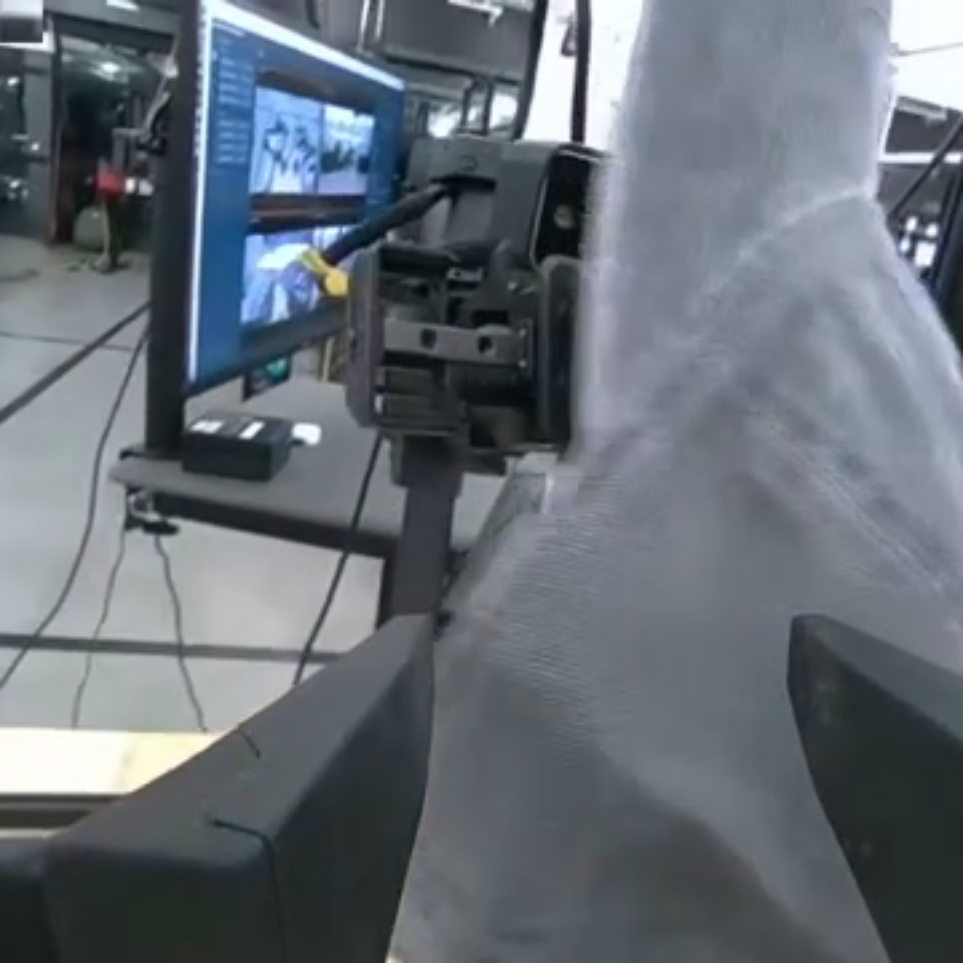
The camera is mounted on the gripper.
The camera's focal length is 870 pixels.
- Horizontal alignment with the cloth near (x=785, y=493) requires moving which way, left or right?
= right
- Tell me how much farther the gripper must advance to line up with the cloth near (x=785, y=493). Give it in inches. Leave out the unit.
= 1.0
